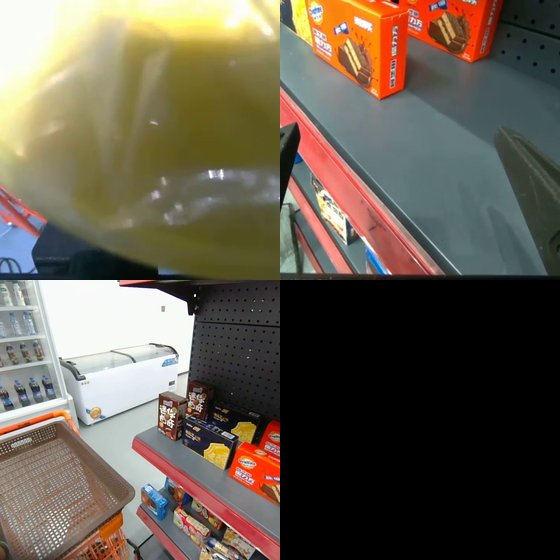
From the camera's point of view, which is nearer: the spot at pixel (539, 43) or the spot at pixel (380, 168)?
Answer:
The closer one is the spot at pixel (380, 168).
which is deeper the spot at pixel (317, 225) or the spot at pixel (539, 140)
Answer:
Farther: the spot at pixel (317, 225)
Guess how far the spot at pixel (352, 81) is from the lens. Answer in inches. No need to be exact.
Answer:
14 inches, roughly.
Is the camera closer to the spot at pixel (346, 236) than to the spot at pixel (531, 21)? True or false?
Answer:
False.
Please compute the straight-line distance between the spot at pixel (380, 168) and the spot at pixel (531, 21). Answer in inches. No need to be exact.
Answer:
Around 12 inches.
